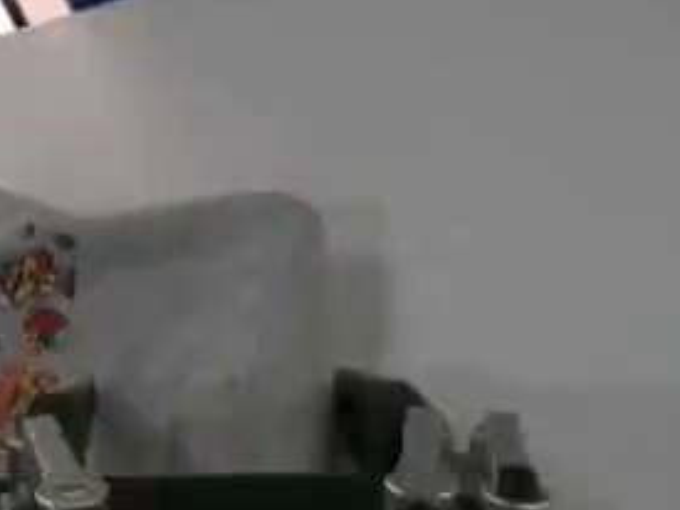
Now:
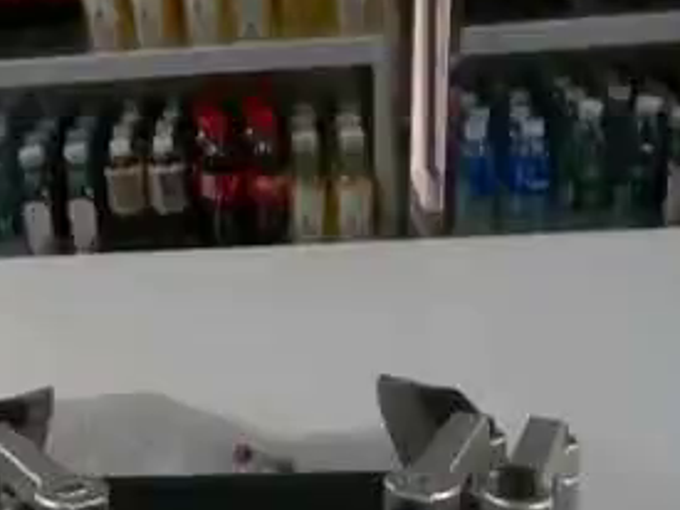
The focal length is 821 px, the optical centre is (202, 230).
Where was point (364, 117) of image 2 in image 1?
out of view
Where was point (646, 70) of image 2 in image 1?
out of view
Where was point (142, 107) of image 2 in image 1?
out of view
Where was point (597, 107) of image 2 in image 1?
out of view
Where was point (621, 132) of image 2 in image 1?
out of view
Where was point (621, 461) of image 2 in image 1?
out of view
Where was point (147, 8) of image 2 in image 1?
out of view
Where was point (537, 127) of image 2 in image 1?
out of view
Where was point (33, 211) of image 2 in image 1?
out of view
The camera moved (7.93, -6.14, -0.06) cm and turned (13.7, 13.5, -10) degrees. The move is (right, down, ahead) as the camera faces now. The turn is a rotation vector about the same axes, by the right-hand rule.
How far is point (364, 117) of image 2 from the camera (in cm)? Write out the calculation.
Same point in image 1: out of view, so can't triangulate
Depth: about 136.4 cm
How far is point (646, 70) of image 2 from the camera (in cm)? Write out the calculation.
Same point in image 1: out of view, so can't triangulate
Depth: about 131.8 cm
